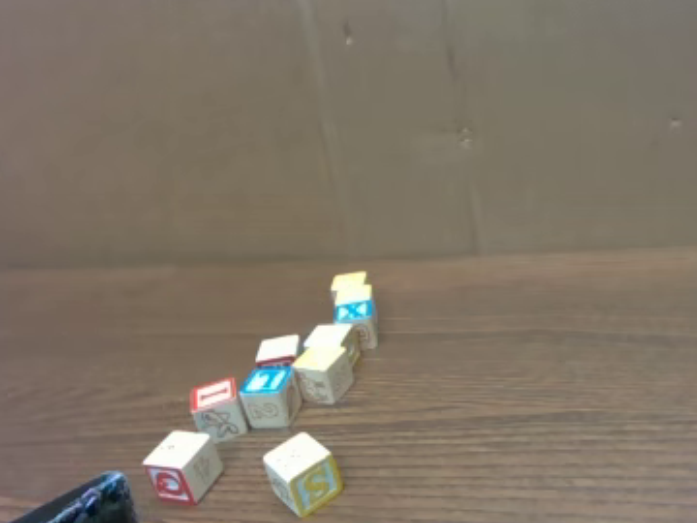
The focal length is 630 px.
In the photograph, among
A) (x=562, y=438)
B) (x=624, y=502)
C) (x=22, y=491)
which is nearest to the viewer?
(x=624, y=502)

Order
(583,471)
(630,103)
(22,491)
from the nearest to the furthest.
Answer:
(583,471), (22,491), (630,103)

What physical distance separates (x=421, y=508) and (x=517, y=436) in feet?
0.253

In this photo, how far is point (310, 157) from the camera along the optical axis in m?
0.677

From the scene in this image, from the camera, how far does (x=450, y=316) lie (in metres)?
0.533

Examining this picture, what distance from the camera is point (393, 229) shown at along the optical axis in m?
0.670

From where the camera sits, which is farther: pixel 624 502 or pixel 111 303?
pixel 111 303

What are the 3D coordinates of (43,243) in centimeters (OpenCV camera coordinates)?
(-40.9, -2.4, 91.6)

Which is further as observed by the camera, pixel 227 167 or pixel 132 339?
pixel 227 167

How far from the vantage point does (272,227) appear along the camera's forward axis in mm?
736

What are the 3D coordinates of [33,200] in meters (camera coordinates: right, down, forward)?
(-0.407, -0.079, 0.888)

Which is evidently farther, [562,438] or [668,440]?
[562,438]

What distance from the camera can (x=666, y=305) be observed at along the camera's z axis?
46.8cm

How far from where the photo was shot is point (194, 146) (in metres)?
0.736

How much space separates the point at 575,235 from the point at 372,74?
0.250 m

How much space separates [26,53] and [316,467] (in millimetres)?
656

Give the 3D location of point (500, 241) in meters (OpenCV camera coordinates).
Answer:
(0.155, -0.021, 0.624)

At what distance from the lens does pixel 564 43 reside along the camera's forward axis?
20.67 inches

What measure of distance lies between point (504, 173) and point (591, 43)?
14.0 centimetres

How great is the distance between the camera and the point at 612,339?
0.441m

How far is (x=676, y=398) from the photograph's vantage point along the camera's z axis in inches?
14.44

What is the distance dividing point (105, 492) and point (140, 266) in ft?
2.576

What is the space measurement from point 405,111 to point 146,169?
1.110ft
